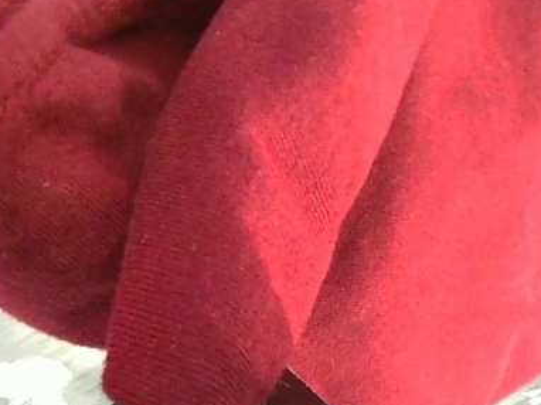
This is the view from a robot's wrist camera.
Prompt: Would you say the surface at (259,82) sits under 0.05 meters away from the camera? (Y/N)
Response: N.

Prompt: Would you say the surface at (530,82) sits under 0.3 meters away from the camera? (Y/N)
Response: Y.

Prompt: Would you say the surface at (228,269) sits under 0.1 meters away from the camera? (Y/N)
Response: Y.

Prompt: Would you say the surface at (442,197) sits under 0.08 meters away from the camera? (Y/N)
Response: N.

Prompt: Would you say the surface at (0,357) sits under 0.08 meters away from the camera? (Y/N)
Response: N.

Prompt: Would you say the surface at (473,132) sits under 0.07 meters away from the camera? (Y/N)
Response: N.

